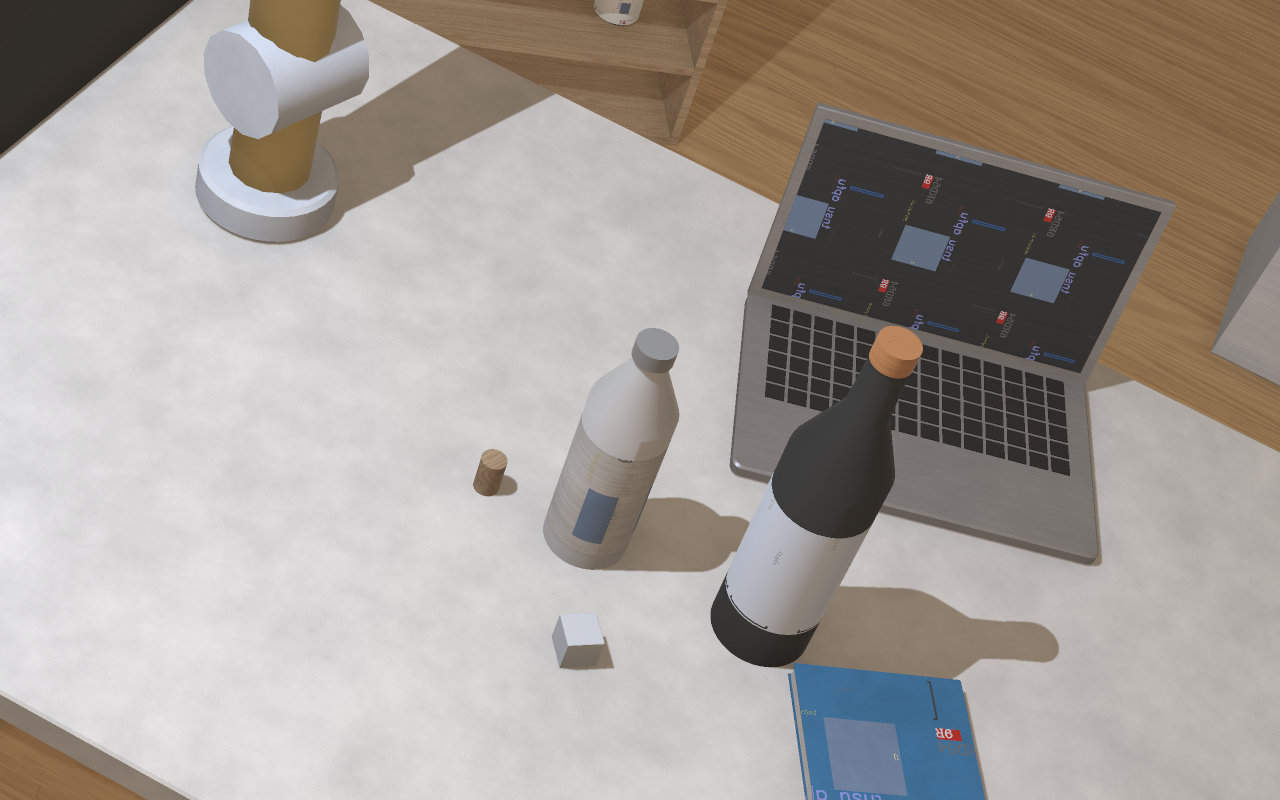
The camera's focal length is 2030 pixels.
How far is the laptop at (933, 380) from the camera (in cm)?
164.2
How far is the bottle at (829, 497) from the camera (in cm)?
134.7
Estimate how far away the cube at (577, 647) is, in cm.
140.5
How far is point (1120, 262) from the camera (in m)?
1.682
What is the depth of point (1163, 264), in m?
3.359
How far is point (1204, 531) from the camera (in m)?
1.685
